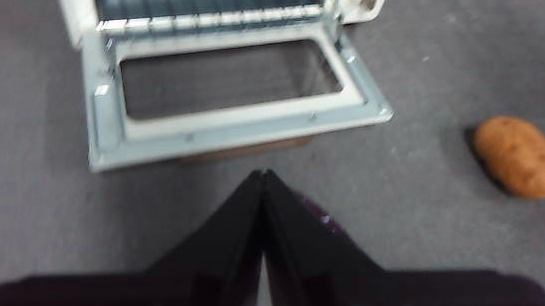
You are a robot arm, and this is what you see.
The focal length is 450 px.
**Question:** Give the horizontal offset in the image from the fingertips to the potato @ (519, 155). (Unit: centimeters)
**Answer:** 24.9 centimeters right.

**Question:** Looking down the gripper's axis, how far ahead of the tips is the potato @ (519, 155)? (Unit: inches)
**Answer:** 11.4 inches.

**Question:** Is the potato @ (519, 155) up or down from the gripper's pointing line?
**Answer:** Down.

